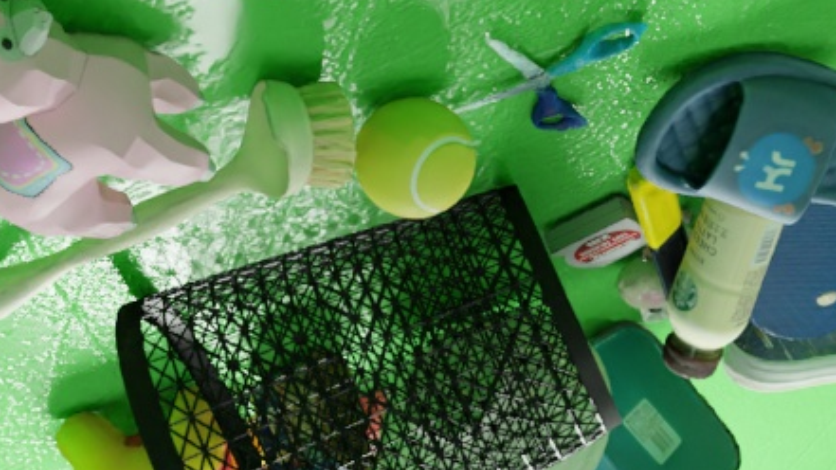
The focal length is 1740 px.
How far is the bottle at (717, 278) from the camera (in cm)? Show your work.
Edge pixels: (743, 209), (685, 377)
Actual size: about 11.8 cm
Size in the image = sqrt((743 - 685)^2 + (377 - 209)^2) = 178 px
Distance = focal length * actual size / size in the image = 1740 * 11.8 / 178 = 115.3 cm
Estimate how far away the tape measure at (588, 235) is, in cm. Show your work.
Edge pixels: (551, 258), (635, 217)
Actual size: about 6.3 cm
Size in the image = sqrt((635 - 551)^2 + (258 - 217)^2) = 93 px
Distance = focal length * actual size / size in the image = 1740 * 6.3 / 93 = 117.9 cm
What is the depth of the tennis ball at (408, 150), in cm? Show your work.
Edge pixels: (354, 158), (477, 158)
Actual size: about 6.6 cm
Size in the image = 477 - 354 = 123 px
Distance = focal length * actual size / size in the image = 1740 * 6.6 / 123 = 93.4 cm
